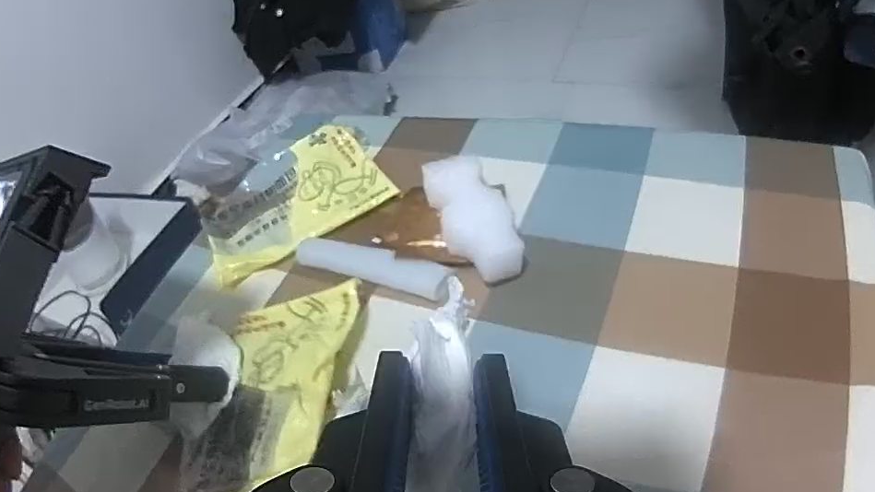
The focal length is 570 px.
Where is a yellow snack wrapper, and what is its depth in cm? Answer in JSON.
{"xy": [324, 180], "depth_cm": 38.1}
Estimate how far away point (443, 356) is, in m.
0.132
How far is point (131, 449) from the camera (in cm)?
26.4
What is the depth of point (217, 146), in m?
1.065
